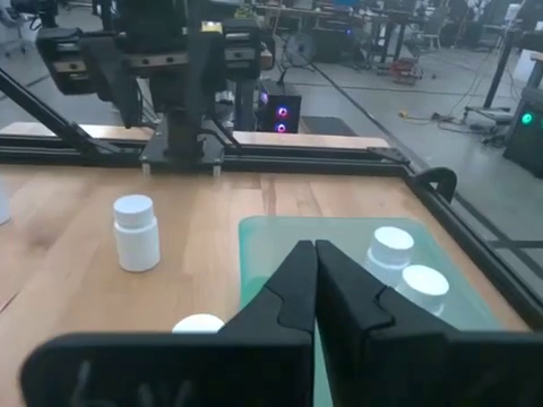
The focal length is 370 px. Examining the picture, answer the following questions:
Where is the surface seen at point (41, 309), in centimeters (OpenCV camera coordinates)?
(-19.7, 9.0, 31.6)

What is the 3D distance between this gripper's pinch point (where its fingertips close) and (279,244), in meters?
0.250

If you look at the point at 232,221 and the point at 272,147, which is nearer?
the point at 232,221

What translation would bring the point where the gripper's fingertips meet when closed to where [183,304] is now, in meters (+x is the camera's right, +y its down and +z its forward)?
(-0.092, 0.073, 0.225)

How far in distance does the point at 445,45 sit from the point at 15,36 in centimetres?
511.5

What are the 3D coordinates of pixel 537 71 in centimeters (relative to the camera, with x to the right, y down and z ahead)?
(237.7, -117.5, 319.9)

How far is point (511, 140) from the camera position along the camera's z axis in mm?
3146

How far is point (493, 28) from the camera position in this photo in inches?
163.83

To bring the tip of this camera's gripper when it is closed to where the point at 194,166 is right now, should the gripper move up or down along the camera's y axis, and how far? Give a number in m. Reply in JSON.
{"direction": "up", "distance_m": 0.073}

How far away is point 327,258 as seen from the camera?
90 millimetres

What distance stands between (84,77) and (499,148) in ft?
12.560

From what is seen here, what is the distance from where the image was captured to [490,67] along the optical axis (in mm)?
4168

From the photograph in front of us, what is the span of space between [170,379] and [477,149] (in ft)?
12.468

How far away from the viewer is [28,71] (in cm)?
353.3

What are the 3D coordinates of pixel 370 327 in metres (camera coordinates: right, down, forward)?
(0.016, 0.020, 0.060)

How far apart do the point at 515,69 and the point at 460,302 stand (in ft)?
14.444

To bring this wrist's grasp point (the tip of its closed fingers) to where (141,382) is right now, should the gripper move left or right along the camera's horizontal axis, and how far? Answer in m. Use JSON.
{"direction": "left", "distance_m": 0.025}

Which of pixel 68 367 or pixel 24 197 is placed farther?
pixel 24 197

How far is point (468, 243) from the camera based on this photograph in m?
0.434

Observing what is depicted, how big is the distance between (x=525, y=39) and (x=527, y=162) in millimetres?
1078

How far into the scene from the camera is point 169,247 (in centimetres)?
40.4

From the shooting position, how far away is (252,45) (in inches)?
13.32

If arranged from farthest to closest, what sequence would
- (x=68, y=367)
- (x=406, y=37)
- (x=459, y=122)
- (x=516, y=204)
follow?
(x=406, y=37) > (x=459, y=122) > (x=516, y=204) > (x=68, y=367)

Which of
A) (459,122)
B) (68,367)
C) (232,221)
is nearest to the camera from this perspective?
(68,367)

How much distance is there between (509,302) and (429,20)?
483.7cm

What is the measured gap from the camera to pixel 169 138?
1.840 feet

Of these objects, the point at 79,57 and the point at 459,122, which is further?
the point at 459,122
